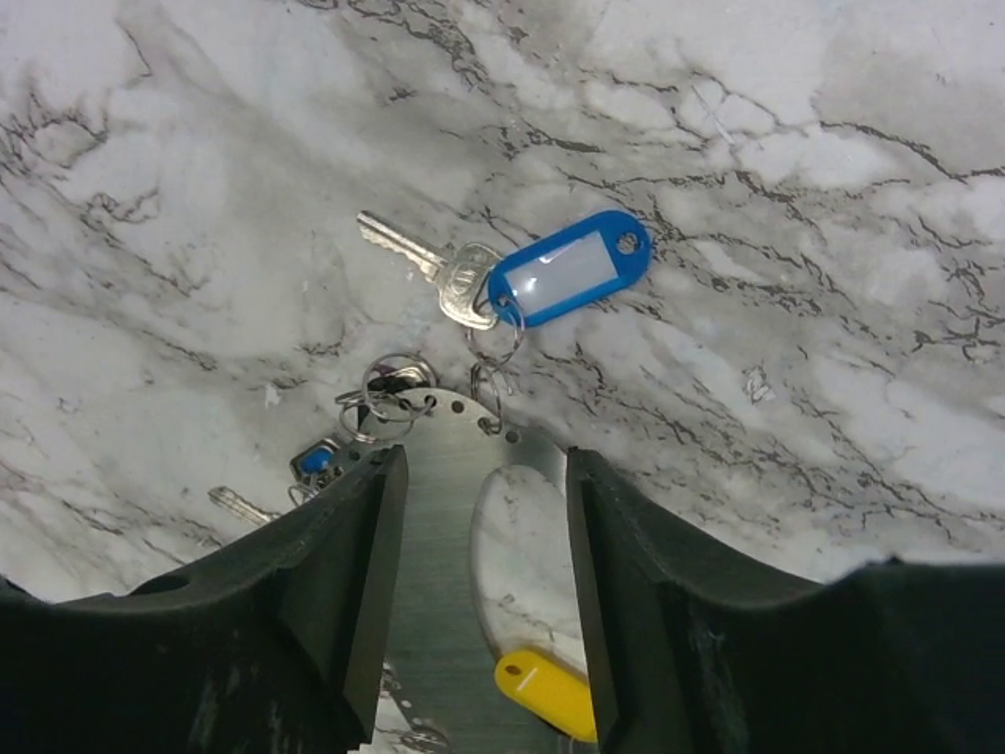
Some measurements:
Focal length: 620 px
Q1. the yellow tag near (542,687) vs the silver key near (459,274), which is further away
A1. The yellow tag is further.

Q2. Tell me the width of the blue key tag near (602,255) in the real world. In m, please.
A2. I'd put it at 0.022 meters.

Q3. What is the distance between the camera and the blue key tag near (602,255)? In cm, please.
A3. It's about 17.4 centimeters away.

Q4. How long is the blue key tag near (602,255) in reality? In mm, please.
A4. 49 millimeters end to end.

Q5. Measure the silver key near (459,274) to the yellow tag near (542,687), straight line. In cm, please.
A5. Approximately 15.0 centimeters.

